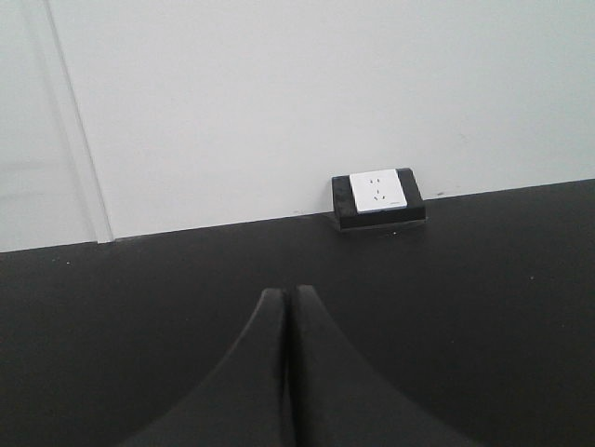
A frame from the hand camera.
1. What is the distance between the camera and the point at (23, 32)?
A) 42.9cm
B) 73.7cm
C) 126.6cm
B) 73.7cm
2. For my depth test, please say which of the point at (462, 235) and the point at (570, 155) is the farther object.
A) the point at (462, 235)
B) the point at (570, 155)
B) the point at (570, 155)
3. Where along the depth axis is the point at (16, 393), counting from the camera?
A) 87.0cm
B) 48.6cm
B) 48.6cm
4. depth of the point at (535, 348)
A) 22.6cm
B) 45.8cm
B) 45.8cm
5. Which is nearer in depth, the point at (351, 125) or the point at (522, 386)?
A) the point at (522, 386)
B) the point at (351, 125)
A) the point at (522, 386)
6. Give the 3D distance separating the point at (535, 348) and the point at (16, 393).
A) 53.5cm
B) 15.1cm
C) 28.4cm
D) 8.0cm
A) 53.5cm
